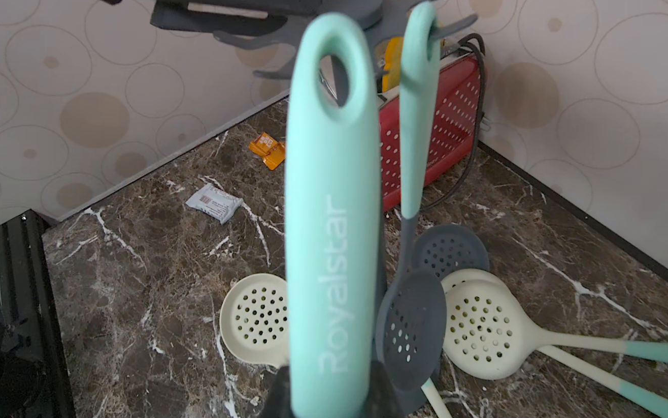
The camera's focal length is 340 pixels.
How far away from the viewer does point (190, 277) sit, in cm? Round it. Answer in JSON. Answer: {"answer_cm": 52}
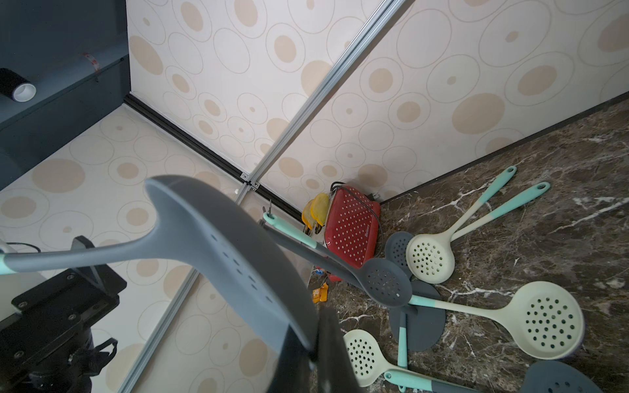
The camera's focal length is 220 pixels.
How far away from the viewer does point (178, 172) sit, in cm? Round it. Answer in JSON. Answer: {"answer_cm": 85}
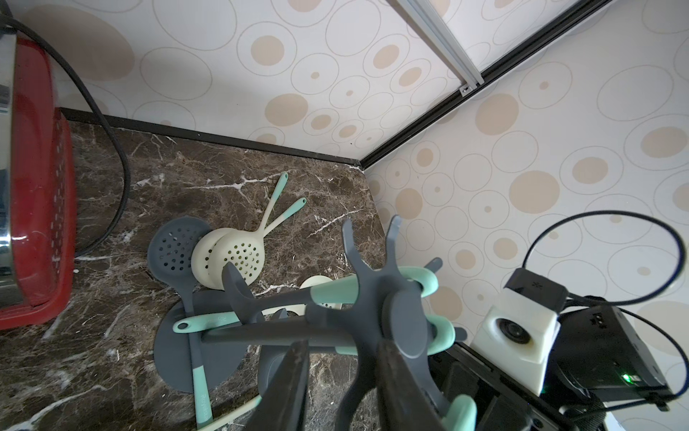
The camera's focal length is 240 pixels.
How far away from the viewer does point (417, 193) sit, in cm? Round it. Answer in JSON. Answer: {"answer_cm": 84}
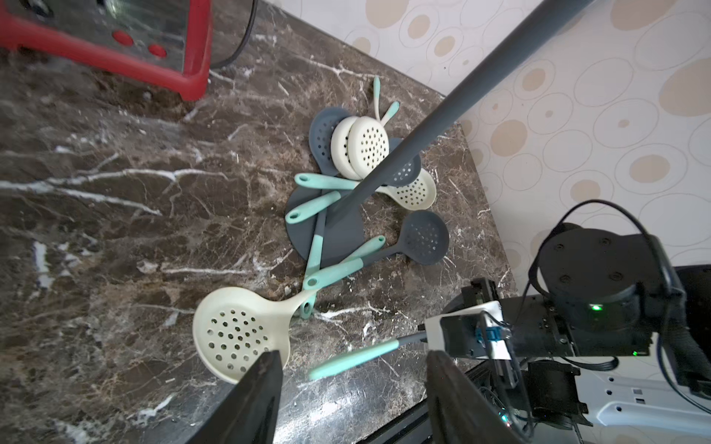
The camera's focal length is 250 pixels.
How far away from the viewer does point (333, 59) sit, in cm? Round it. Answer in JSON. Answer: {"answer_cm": 54}
